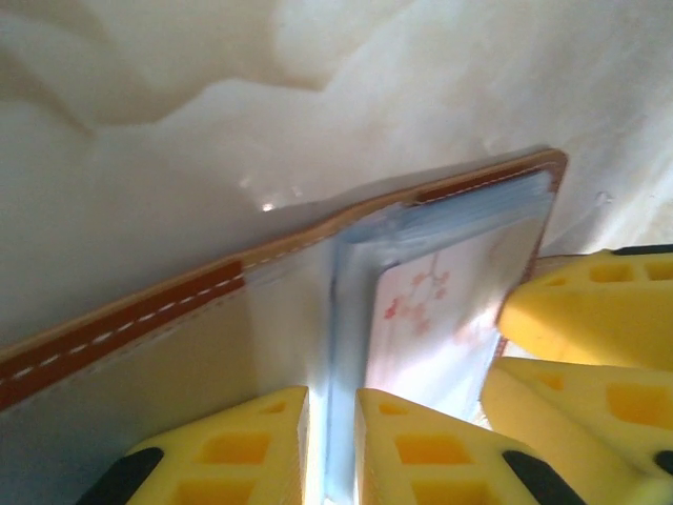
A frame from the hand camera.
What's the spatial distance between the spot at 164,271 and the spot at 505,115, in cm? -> 8.3
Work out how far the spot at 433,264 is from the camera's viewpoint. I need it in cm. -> 8.8
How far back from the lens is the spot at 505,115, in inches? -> 3.8
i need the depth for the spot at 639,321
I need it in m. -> 0.106
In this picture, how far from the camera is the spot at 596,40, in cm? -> 10.4
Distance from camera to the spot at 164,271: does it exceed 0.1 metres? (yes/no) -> No
